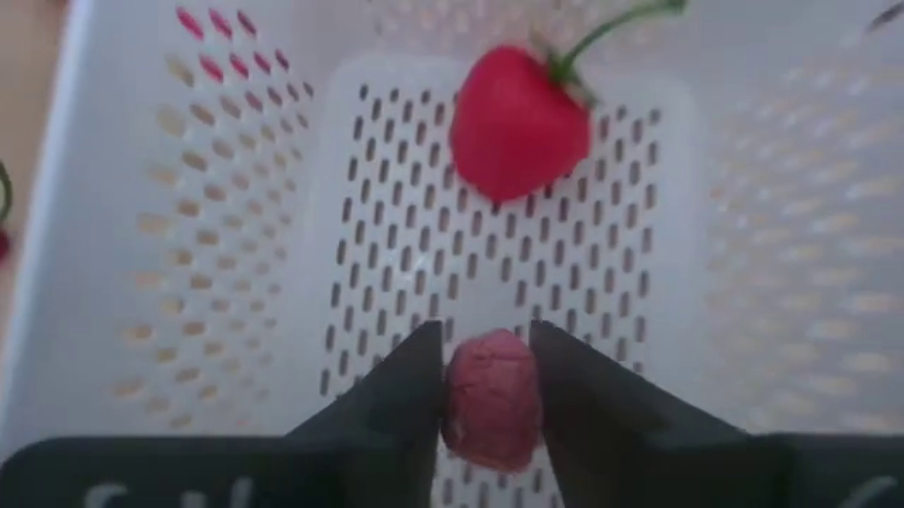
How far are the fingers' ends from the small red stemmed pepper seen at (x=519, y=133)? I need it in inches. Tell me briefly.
2.2 inches away.
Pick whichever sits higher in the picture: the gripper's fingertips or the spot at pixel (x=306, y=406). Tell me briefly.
The gripper's fingertips are higher in the picture.
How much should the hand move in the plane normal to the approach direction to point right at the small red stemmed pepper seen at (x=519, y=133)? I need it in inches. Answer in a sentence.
Shift 0.4 inches right and 1.7 inches up.
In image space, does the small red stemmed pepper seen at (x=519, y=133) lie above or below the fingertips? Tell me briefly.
In the photo, the small red stemmed pepper seen at (x=519, y=133) is above the fingertips.
